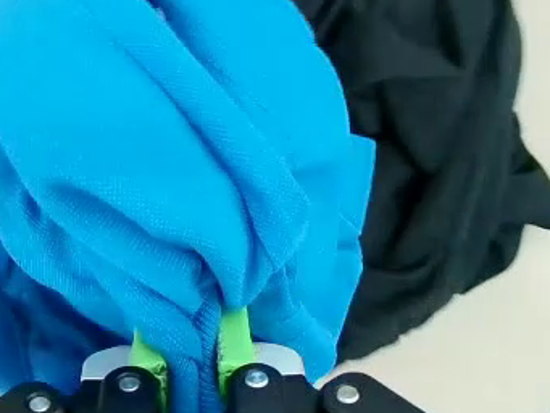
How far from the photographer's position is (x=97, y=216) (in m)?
0.109

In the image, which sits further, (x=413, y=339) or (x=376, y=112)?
(x=413, y=339)

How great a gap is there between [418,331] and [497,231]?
8.6 centimetres

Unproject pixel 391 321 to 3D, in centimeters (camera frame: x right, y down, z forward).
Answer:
(5.9, 5.8, 28.8)

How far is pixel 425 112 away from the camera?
10.48 inches

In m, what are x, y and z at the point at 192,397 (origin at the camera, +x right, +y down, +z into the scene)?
(-0.017, 0.041, 0.121)

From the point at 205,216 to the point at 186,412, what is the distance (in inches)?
1.76

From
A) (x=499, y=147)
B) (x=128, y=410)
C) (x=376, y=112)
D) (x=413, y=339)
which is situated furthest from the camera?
(x=413, y=339)

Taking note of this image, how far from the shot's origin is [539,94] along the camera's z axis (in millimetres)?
381

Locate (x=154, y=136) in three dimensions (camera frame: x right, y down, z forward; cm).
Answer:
(-2.2, -1.3, 10.7)

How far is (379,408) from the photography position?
0.104 meters

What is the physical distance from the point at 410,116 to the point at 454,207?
59mm

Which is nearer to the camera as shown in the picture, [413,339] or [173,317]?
[173,317]

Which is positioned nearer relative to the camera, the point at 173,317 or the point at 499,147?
the point at 173,317

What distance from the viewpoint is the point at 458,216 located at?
0.982 feet

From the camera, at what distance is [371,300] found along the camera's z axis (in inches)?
11.22

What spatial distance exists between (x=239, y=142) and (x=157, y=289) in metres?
0.033

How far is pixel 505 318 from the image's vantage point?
1.327 ft

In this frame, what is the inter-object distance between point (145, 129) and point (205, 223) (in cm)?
2.1

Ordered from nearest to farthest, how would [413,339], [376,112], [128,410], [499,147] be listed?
[128,410] → [376,112] → [499,147] → [413,339]

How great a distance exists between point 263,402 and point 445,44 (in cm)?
22.2

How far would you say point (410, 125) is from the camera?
0.270 m

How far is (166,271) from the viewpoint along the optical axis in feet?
0.369
